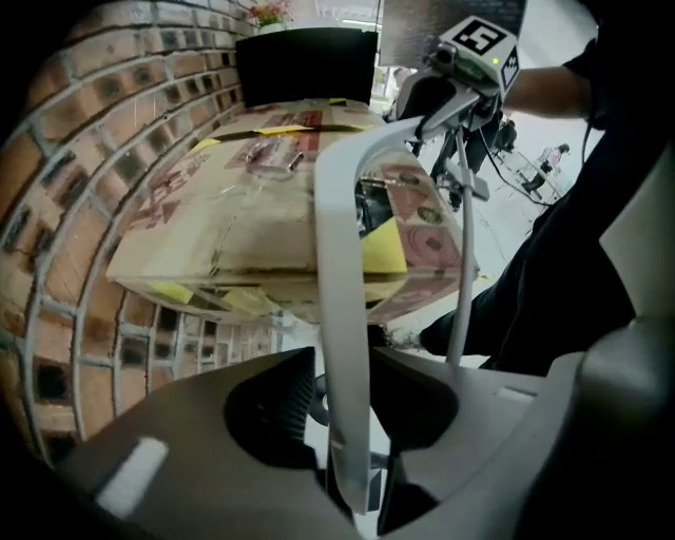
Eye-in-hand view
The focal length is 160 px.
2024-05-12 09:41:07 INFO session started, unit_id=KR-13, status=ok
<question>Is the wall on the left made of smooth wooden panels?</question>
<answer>No, the wall on the left is made of bricks.</answer>
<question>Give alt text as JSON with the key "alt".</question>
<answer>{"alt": "Fisheye view from a gripper facing a large taped cardboard box beside a brick wall, with a person in dark clothing on the right."}</answer>
<question>Estimate the camera's range to the spot at pixel 249,140. I need it in m. Number only.</question>
<answer>0.199</answer>
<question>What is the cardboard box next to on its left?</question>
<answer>The cardboard box is next to a brick wall on its left.</answer>
<question>Depth to the point at 212,231, please. I need it in m. Number only.</question>
<answer>0.105</answer>
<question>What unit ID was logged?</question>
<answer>The logged unit ID is KR-13.</answer>
